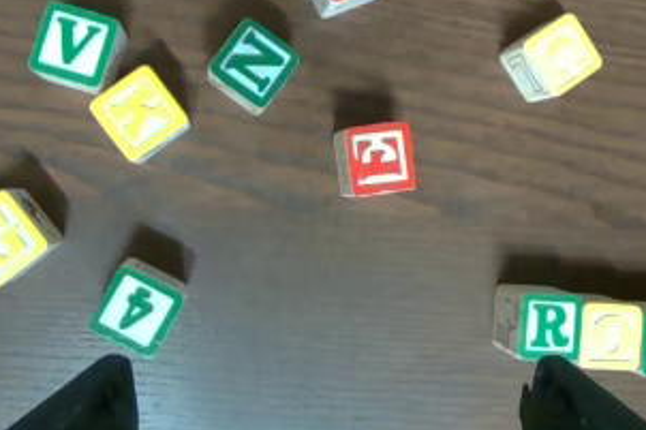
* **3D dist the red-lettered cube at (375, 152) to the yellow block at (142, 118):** 4.0 inches.
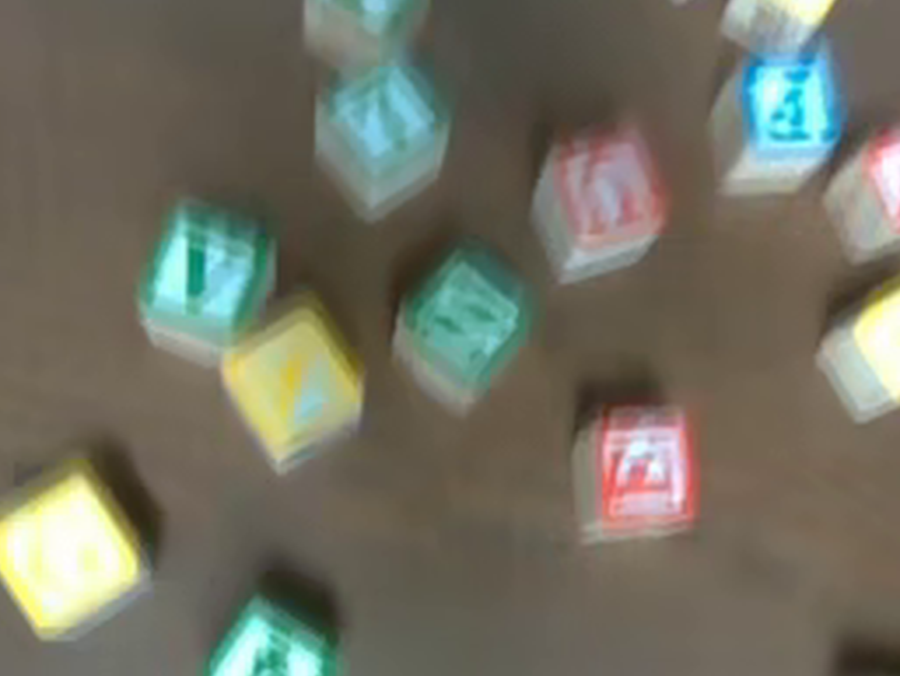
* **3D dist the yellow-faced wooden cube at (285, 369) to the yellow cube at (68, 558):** 3.0 inches.
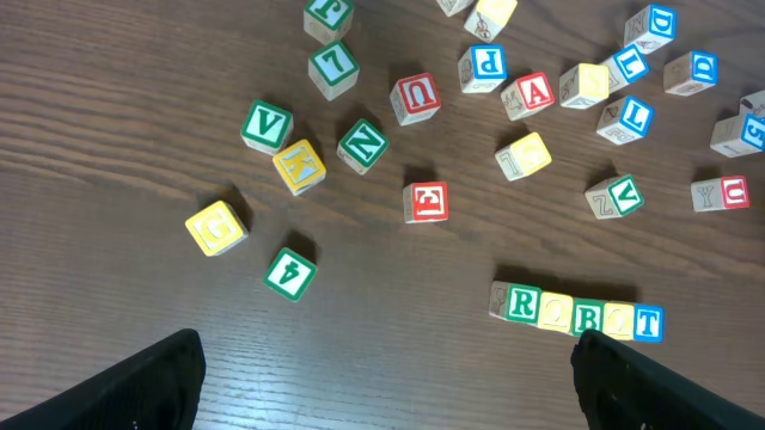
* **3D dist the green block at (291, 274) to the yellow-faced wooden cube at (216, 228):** 2.4 inches.
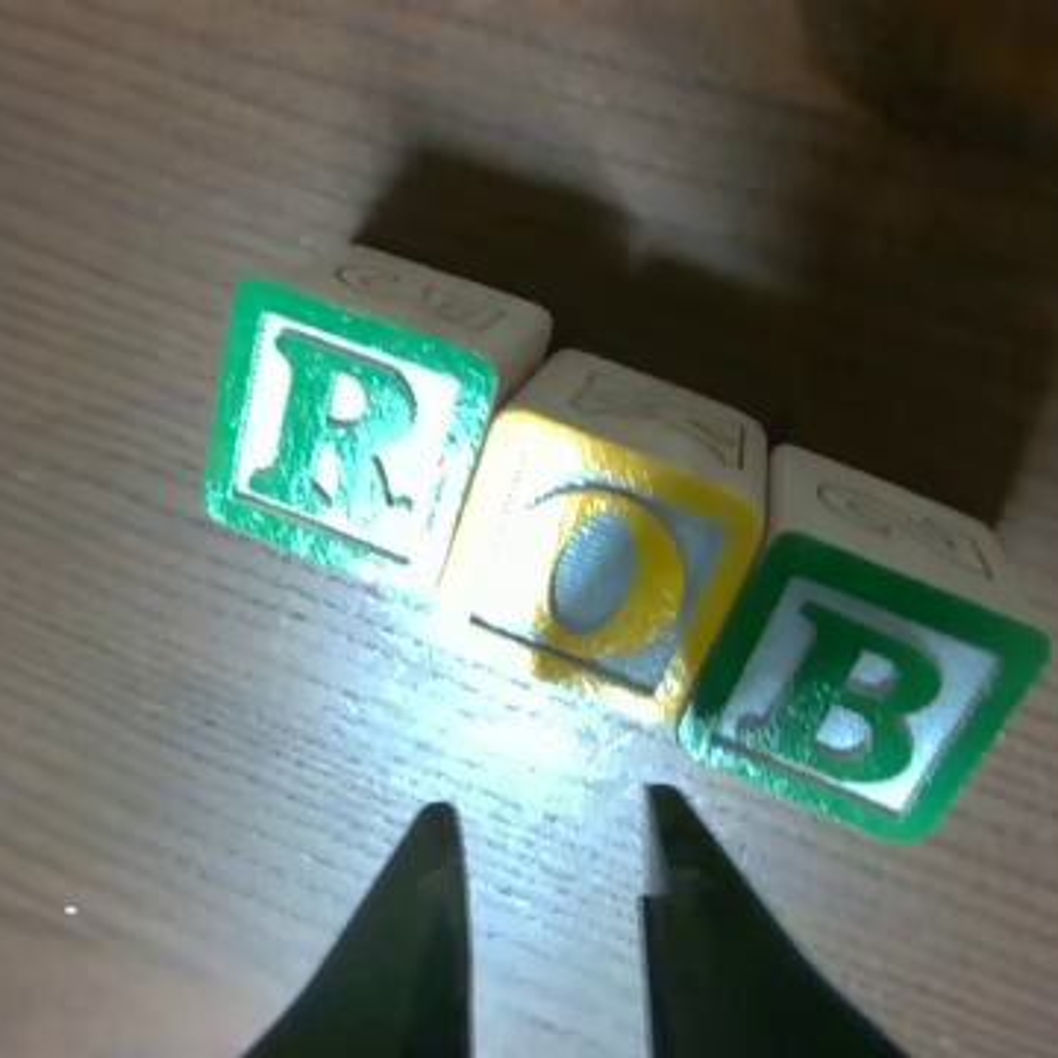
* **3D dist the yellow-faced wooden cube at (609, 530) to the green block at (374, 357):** 1.2 inches.
